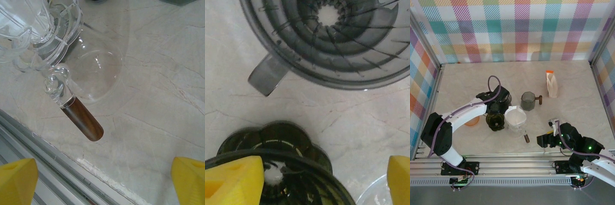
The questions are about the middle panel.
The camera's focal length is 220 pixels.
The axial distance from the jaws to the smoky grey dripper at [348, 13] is 10.7 cm.
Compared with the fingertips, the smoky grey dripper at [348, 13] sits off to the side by 1.9 cm right.
